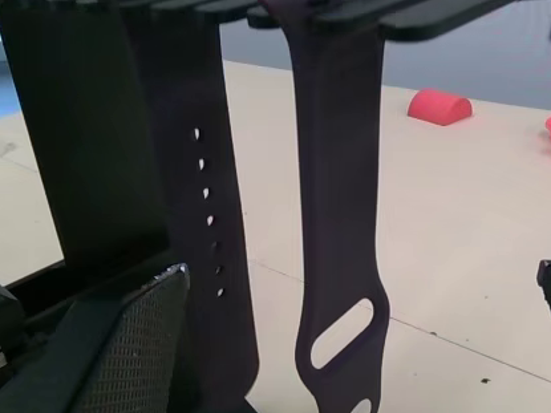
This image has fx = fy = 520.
Has pixel (159,291) got more than 5 cm of space between it and the camera? Reply YES or NO.
Answer: YES
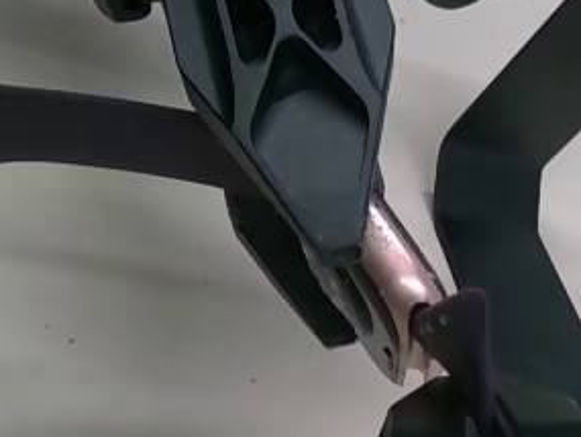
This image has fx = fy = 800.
Has pixel (9,139) got more than 7 cm of space between it and the camera? Reply YES or NO.
Answer: YES
